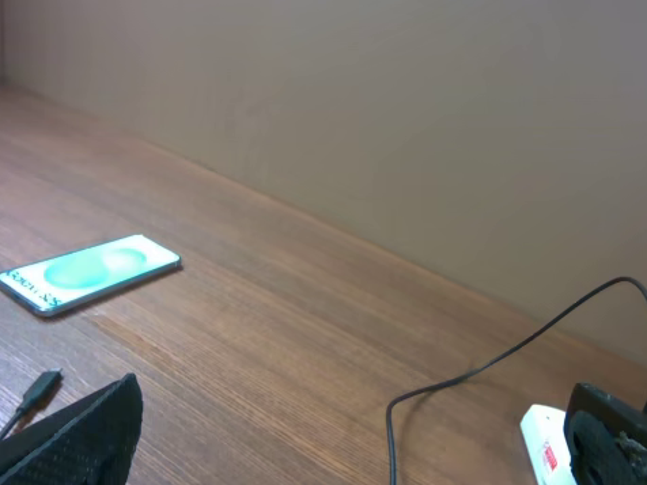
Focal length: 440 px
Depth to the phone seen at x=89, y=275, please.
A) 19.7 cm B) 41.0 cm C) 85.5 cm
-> B
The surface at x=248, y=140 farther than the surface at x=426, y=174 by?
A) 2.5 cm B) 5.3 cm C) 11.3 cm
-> C
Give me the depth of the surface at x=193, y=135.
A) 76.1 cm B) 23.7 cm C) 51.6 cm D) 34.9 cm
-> A
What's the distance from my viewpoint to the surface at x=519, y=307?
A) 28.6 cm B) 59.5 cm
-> B
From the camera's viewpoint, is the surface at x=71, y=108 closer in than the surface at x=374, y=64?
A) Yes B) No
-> B
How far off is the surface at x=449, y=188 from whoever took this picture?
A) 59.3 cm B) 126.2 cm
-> A
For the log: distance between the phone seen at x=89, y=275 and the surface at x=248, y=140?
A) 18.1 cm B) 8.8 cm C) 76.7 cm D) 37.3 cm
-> D
